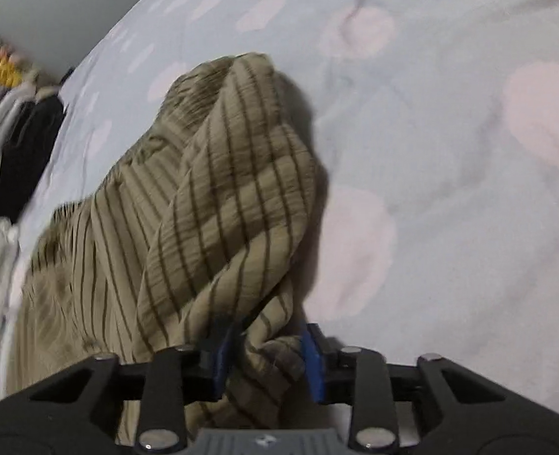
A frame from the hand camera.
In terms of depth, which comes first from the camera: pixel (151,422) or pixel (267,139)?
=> pixel (151,422)
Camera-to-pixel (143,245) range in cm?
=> 25.1 centimetres
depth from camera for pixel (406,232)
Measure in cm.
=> 17.2 centimetres
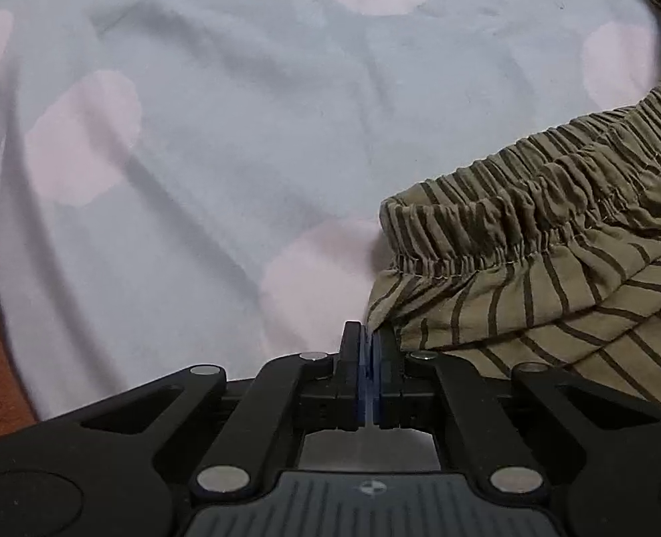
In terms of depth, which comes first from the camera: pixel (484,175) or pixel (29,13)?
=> pixel (484,175)
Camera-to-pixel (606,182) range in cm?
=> 14.7 centimetres
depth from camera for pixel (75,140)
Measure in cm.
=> 21.3 centimetres
